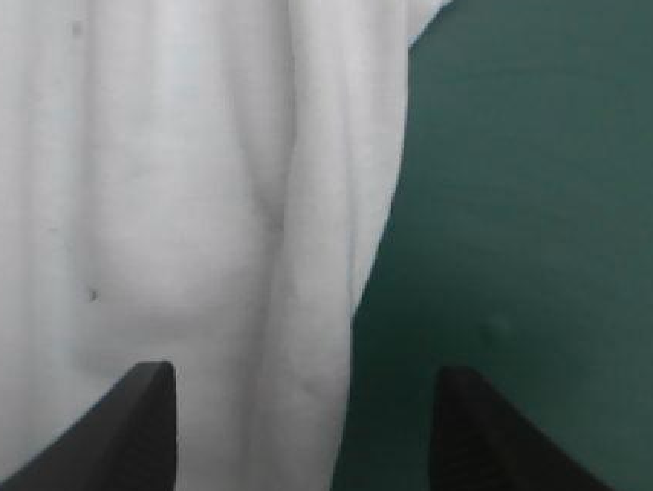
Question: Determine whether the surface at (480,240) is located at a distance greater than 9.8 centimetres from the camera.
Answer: yep

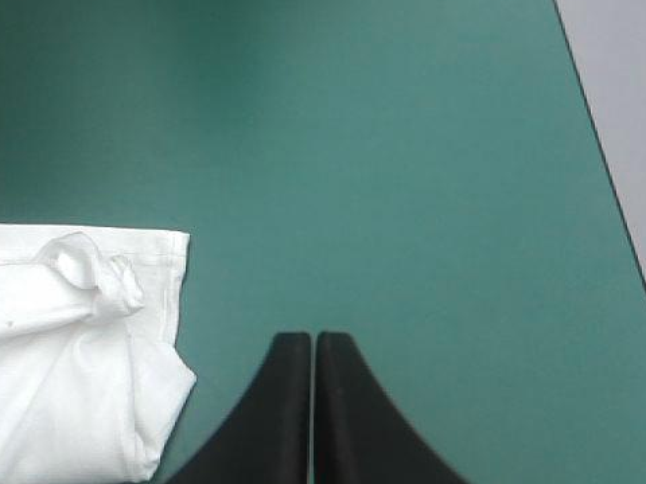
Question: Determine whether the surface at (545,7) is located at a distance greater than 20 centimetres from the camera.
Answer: yep

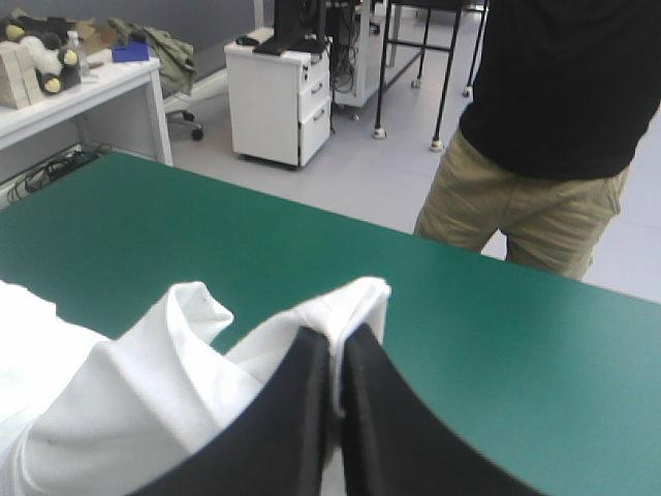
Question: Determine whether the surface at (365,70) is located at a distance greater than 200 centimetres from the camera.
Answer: yep

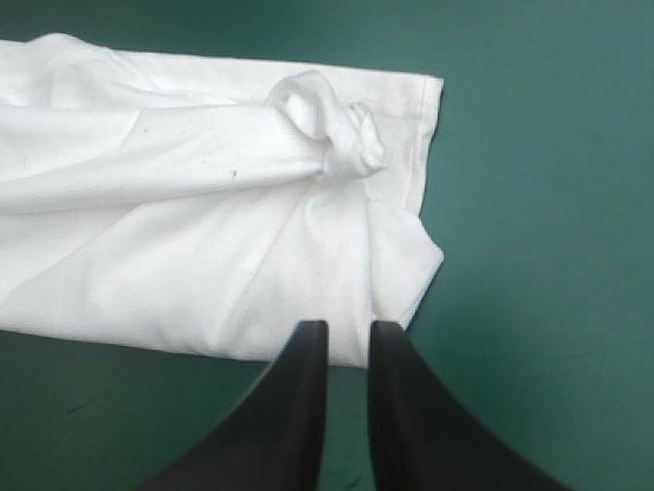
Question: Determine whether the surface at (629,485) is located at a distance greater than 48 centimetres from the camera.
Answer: nope

